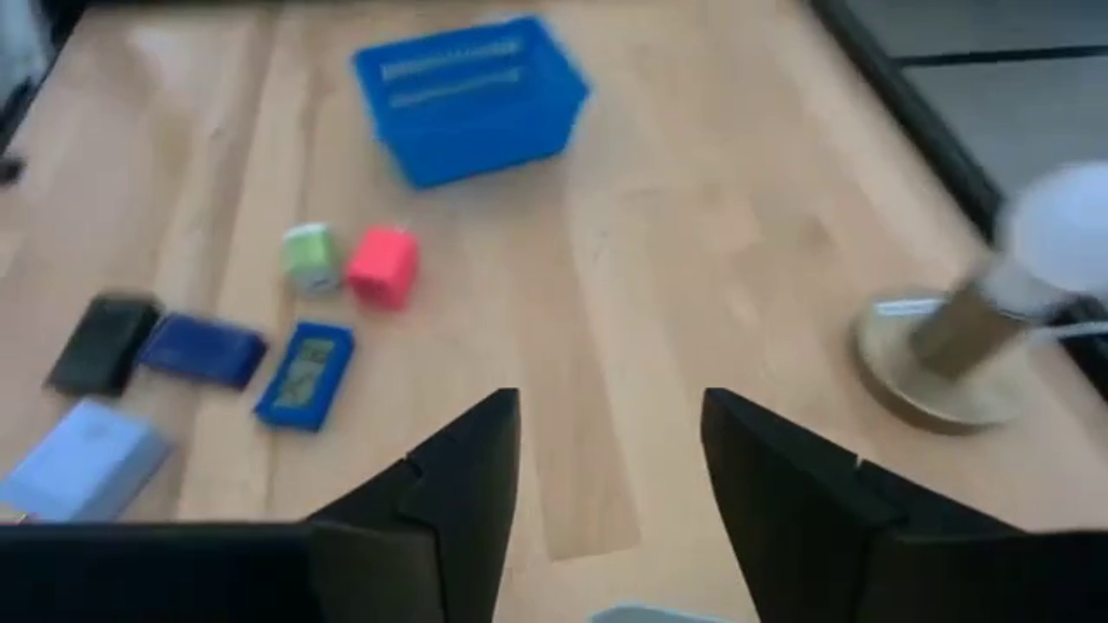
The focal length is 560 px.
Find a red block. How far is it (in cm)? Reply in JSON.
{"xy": [383, 267], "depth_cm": 33.7}
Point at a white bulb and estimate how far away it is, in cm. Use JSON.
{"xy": [1048, 269], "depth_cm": 24.6}
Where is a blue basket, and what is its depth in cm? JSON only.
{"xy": [475, 92], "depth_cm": 46.6}
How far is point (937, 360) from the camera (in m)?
0.323
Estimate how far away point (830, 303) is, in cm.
37.3
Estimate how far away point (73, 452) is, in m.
0.273
